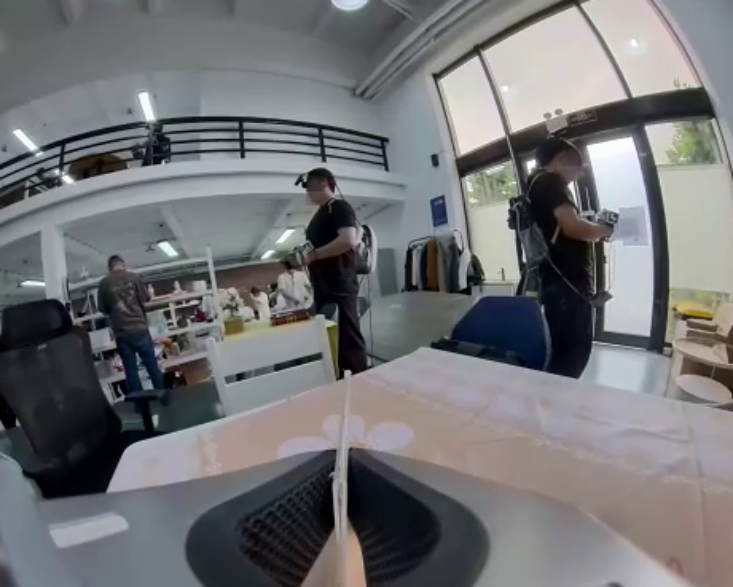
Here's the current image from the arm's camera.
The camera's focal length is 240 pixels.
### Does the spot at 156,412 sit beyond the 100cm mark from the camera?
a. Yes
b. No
a

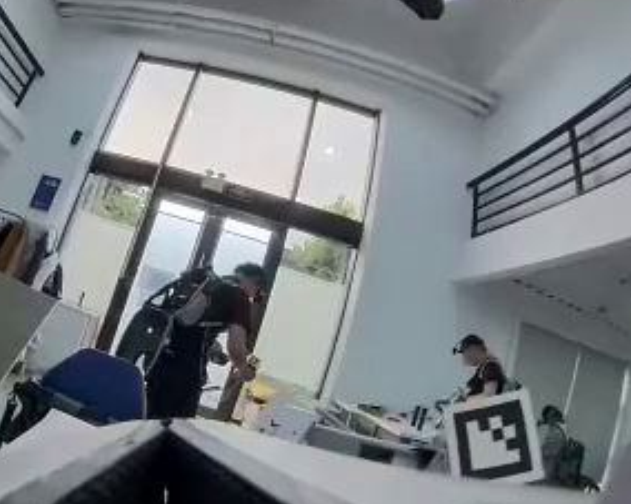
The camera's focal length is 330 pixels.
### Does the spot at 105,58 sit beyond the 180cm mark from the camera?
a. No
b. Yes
b

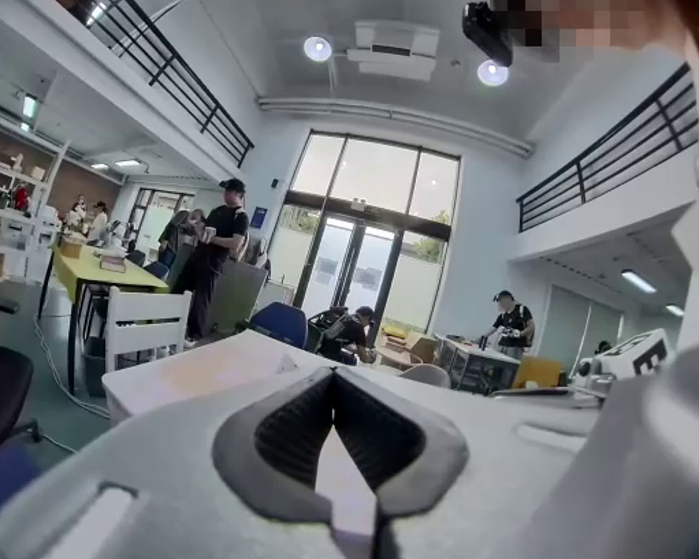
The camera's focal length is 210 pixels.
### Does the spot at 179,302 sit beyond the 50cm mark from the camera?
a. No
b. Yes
b

